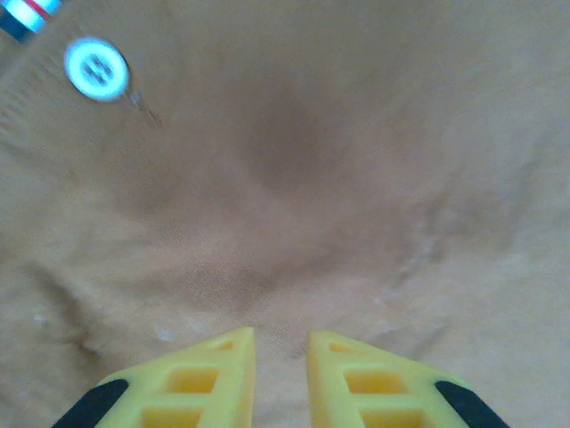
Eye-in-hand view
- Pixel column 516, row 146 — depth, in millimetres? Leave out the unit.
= 131
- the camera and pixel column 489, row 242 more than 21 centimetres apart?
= No
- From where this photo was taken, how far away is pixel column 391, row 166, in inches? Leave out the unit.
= 5.0
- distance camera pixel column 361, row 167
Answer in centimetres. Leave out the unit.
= 12.5
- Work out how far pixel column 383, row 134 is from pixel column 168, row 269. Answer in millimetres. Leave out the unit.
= 90
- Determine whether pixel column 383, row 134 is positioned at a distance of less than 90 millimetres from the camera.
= No
